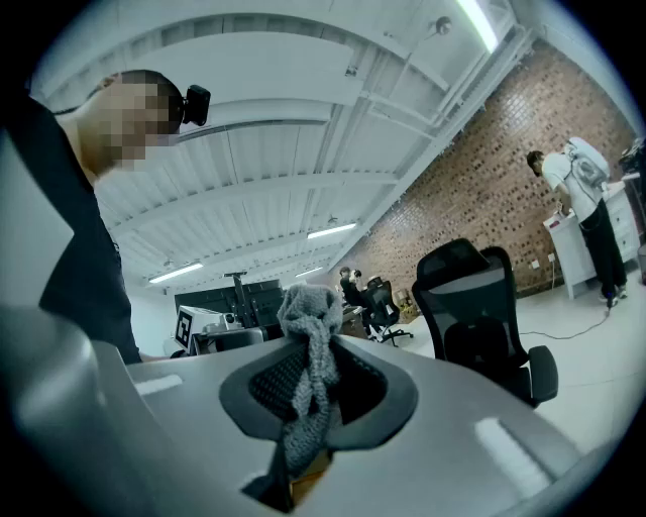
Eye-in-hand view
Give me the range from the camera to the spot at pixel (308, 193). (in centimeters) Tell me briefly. From where the picture was taken, the spot at pixel (308, 193) is about 241.3 cm away.
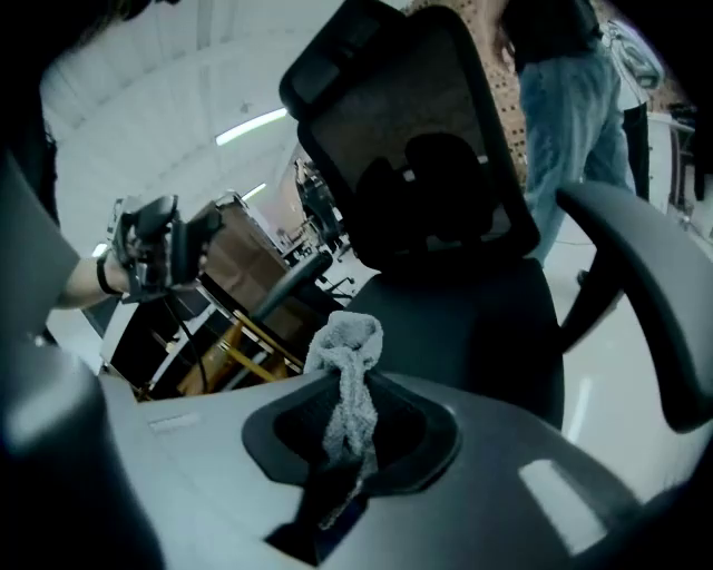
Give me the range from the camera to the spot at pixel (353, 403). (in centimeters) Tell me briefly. From where the picture was taken, the spot at pixel (353, 403) is about 8.6 cm away.
